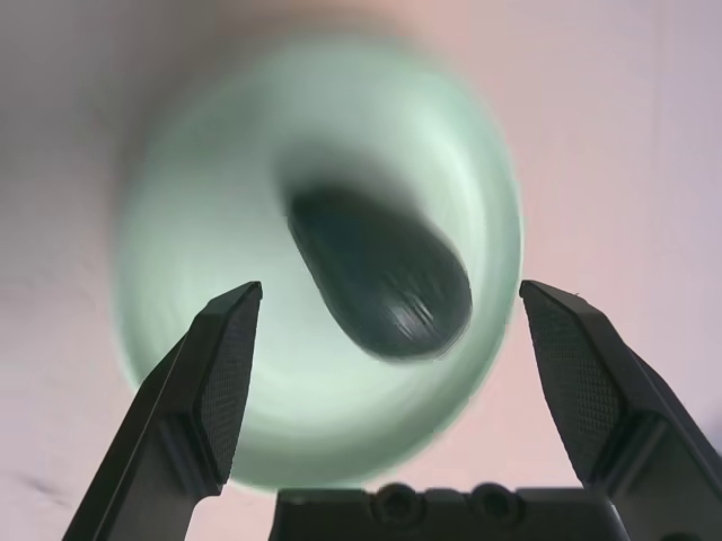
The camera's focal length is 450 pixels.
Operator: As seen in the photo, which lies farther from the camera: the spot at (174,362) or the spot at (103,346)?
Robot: the spot at (103,346)
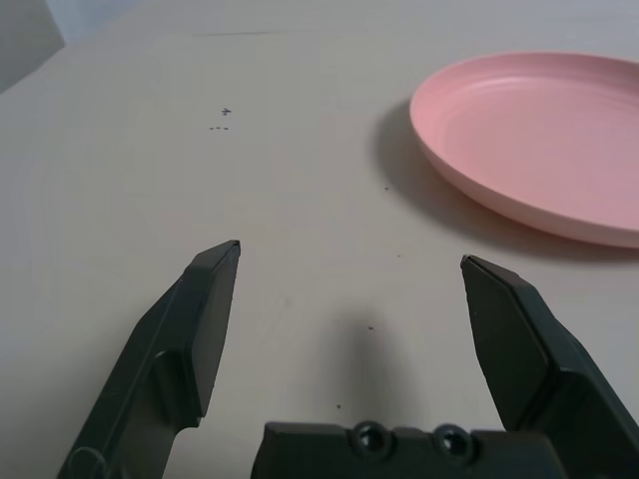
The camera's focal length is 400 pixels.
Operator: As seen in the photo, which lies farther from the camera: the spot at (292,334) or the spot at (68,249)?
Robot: the spot at (68,249)
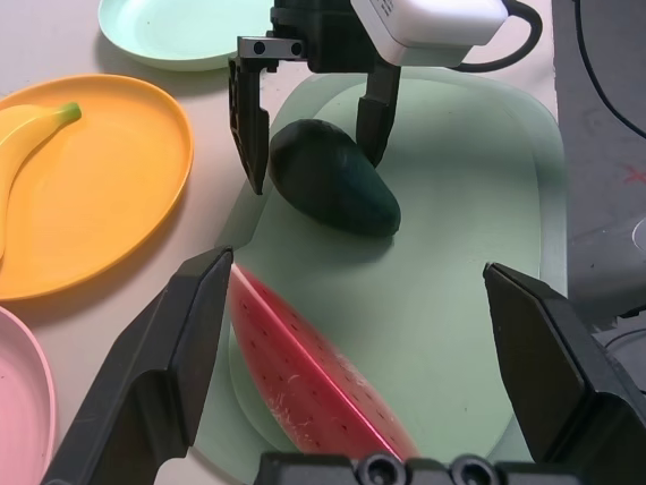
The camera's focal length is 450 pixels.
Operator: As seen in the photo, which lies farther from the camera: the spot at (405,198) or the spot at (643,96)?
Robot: the spot at (643,96)
